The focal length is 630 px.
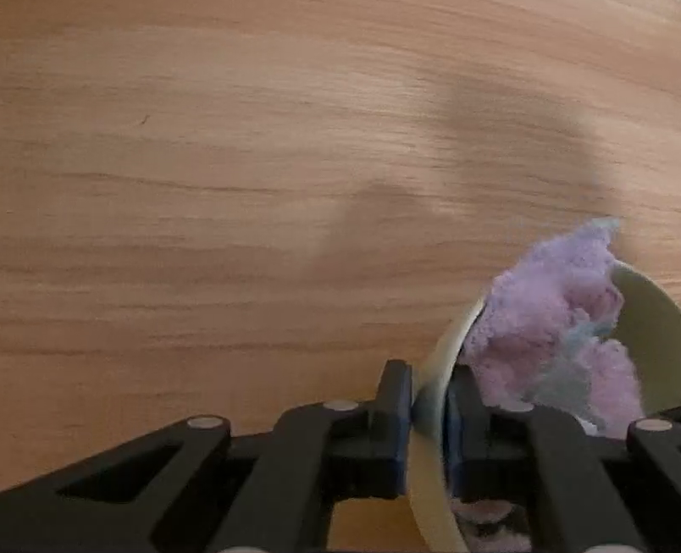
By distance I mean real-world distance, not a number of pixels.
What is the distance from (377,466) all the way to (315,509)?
0.067ft

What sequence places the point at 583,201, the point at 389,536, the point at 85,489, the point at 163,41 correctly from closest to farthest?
the point at 85,489
the point at 389,536
the point at 163,41
the point at 583,201

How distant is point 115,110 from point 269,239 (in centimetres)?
7.5

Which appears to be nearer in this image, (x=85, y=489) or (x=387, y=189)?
(x=85, y=489)

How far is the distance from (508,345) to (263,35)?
0.169m

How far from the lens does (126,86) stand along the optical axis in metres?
0.221

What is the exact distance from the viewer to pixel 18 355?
0.183 meters

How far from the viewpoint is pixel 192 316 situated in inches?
8.19

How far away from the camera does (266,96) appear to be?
24.2cm

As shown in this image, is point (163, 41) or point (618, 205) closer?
point (163, 41)

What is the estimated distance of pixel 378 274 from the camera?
238 mm

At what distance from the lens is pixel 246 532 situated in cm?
6.7

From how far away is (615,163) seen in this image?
12.16 inches

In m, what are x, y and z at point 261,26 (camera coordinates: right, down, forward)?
(-0.036, -0.104, 0.250)

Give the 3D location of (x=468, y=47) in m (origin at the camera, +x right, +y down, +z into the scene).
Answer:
(0.062, -0.113, 0.292)

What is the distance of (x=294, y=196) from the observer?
0.235 meters

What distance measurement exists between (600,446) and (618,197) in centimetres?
24.7

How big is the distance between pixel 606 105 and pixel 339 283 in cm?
19.8

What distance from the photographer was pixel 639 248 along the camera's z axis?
29.7 cm

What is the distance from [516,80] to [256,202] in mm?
155

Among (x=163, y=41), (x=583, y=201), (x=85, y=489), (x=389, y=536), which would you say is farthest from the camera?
(x=583, y=201)

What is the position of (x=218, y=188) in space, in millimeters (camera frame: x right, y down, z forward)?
(-44, -31, 224)
